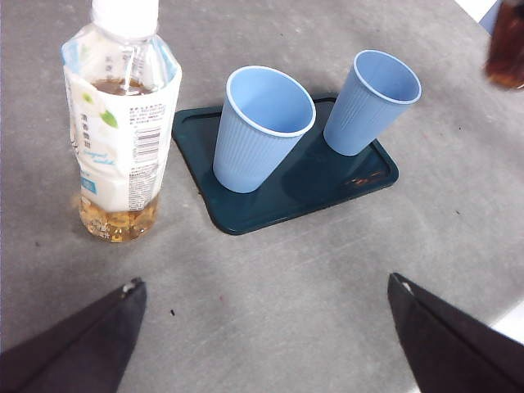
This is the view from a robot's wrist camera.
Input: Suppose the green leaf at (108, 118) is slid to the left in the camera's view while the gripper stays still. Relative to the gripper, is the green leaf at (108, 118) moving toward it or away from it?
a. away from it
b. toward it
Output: a
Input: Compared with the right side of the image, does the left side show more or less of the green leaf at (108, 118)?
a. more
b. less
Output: a
